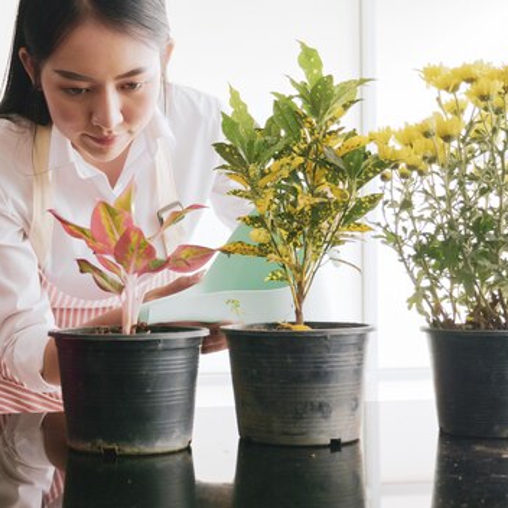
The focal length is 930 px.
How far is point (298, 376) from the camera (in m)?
0.864
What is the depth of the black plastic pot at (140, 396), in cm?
81.9
